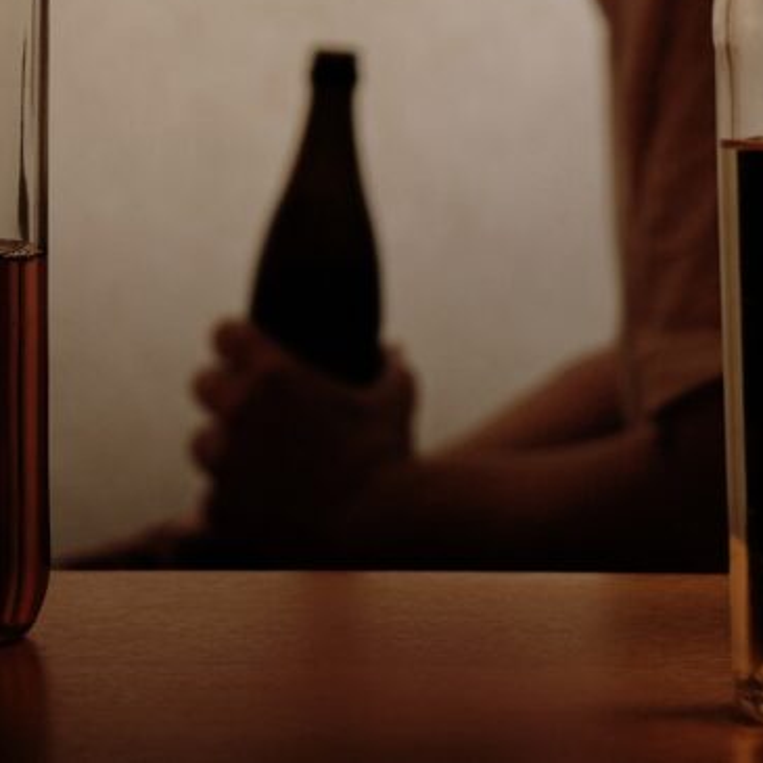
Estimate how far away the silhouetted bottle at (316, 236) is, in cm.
225.0
